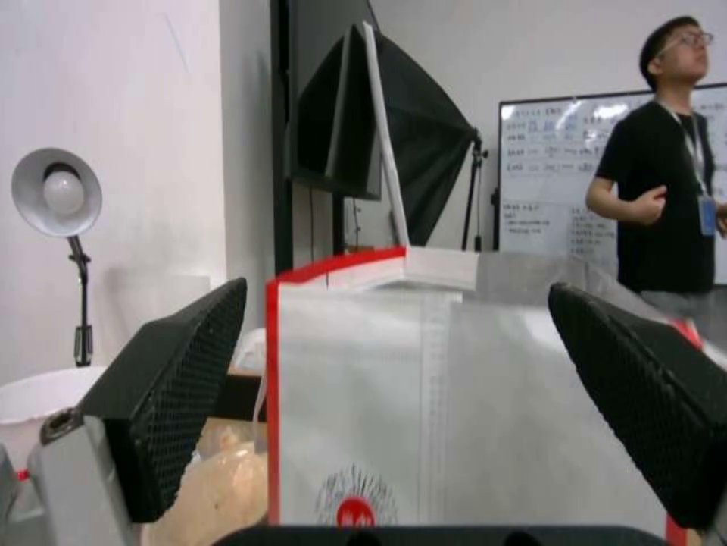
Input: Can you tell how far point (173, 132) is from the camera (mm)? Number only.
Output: 863
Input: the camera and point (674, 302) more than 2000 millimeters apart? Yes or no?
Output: no
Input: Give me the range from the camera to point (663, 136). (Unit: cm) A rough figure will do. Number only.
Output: 147
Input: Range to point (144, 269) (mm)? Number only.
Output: 908
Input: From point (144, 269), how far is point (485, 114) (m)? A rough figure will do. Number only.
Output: 2.19
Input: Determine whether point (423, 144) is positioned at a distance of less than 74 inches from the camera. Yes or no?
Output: yes
